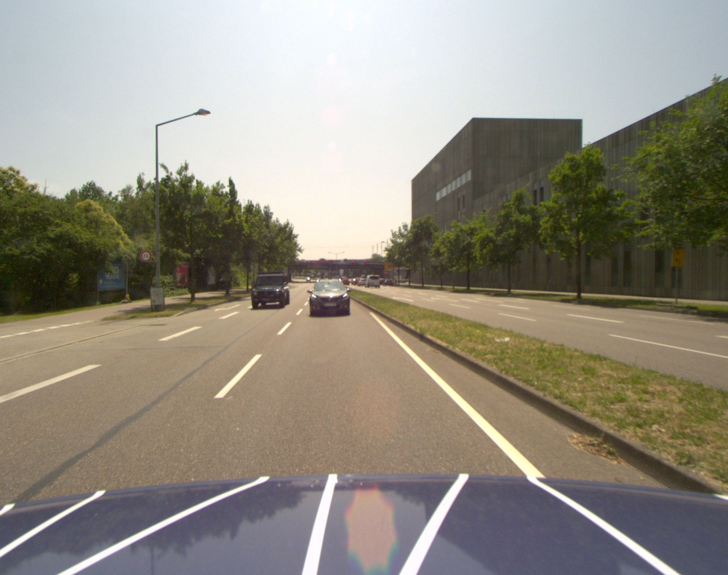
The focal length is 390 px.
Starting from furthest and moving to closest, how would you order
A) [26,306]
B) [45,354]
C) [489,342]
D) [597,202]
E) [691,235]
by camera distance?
[597,202] → [26,306] → [691,235] → [45,354] → [489,342]

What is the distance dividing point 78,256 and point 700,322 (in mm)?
30977

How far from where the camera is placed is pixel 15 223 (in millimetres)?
20601

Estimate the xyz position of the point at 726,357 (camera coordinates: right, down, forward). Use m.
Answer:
(7.14, 1.38, 8.38)

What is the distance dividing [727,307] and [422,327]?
19.7m

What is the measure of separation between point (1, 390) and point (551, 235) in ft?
99.6

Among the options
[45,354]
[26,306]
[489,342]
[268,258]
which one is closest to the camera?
[489,342]

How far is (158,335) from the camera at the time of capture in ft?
38.7

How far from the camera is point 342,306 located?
17031 millimetres

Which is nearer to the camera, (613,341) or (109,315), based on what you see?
(613,341)

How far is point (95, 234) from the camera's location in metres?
24.2

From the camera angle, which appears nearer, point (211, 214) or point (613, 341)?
point (613, 341)

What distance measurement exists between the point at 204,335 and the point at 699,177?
20.6 m

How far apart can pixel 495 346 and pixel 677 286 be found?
1111 inches

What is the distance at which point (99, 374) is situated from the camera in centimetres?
693

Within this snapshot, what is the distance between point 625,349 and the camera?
8989 mm

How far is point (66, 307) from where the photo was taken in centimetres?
2259

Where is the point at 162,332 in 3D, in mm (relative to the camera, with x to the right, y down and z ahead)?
(-6852, 1516, 12508)

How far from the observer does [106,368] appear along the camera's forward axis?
7.47m

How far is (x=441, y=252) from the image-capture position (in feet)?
184

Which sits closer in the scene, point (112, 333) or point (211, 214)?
point (112, 333)

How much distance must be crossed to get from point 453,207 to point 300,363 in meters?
68.2

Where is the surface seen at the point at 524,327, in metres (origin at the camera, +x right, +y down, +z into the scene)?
(4.85, 1.24, 12.47)
